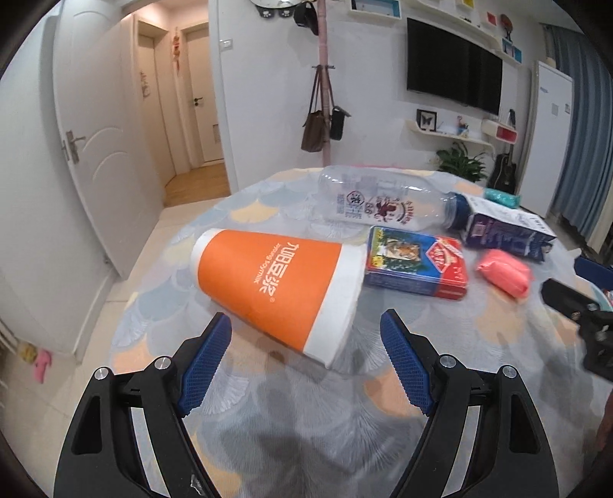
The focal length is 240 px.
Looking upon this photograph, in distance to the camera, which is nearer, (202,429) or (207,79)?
(202,429)

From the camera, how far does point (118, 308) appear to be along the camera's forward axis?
41.48 inches

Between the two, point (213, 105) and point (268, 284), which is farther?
point (213, 105)

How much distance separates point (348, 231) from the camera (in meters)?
0.24

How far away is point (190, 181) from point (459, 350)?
9.395ft

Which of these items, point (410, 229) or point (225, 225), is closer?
point (410, 229)

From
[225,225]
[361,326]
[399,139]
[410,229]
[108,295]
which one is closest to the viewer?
[361,326]

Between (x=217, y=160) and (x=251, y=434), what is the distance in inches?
129.57

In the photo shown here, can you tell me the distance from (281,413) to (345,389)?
0.04 metres

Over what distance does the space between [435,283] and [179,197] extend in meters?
2.45

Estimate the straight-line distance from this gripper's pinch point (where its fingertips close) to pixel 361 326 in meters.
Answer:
0.05

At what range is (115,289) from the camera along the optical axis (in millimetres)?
1164

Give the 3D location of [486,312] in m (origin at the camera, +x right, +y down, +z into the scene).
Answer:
(0.151, 0.049, 0.150)

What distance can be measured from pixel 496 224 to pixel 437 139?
1.88 metres

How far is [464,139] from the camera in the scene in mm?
1466

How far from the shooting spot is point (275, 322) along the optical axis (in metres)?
0.13

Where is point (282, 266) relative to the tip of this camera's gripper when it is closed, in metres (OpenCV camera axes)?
(-0.014, -0.027, 0.007)

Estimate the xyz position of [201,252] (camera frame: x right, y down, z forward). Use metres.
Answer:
(-0.073, -0.001, 0.151)

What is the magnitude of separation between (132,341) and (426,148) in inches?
81.18

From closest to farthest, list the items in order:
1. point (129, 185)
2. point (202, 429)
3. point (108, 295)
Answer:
point (202, 429) → point (108, 295) → point (129, 185)

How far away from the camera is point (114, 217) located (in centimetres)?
112.7

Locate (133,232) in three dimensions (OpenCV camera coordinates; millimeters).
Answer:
(-1261, -155, 1368)

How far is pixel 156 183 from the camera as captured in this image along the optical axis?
1784 mm

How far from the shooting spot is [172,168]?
8.423 feet

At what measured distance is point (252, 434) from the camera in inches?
4.11

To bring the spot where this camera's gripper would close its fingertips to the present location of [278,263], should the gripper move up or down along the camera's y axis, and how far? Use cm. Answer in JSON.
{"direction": "up", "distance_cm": 2.9}

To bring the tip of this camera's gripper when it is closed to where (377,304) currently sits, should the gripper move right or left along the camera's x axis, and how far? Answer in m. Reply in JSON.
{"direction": "right", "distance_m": 0.054}
